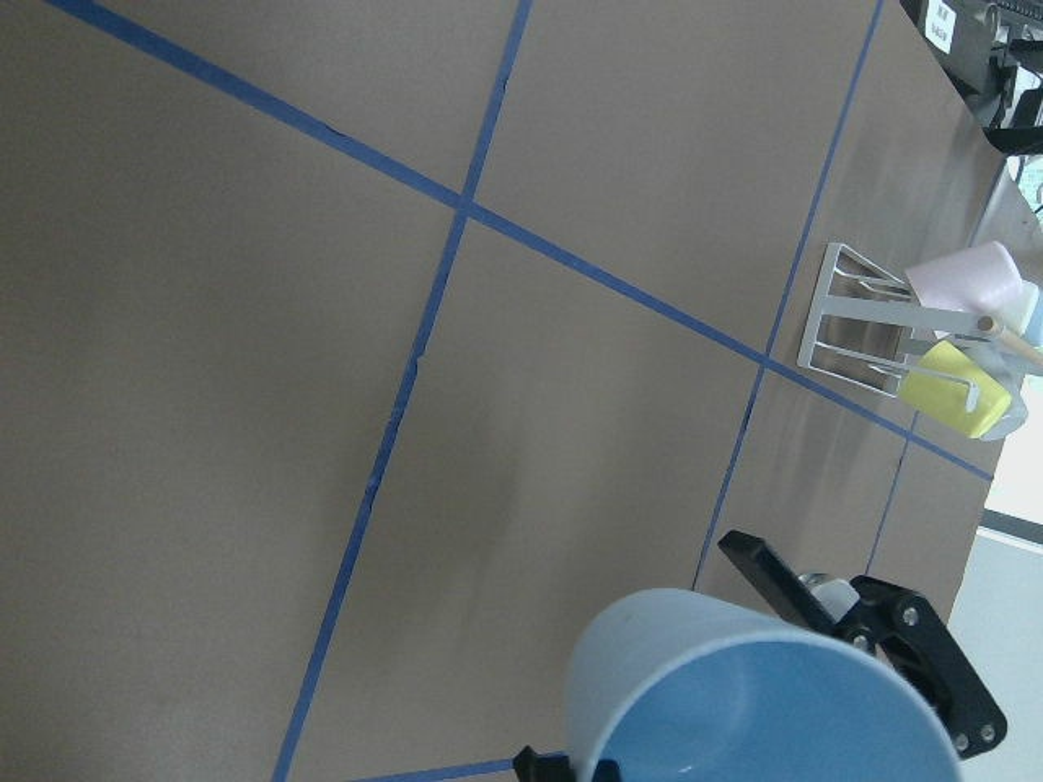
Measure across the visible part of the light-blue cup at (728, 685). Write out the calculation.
Actual size ≈ 10.1 cm
Opposite edges: (567, 685), (908, 685)
Apparent size = 908 - 567 = 341 px
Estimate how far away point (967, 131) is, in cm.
94.3
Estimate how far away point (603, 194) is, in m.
0.560
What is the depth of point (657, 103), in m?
0.578
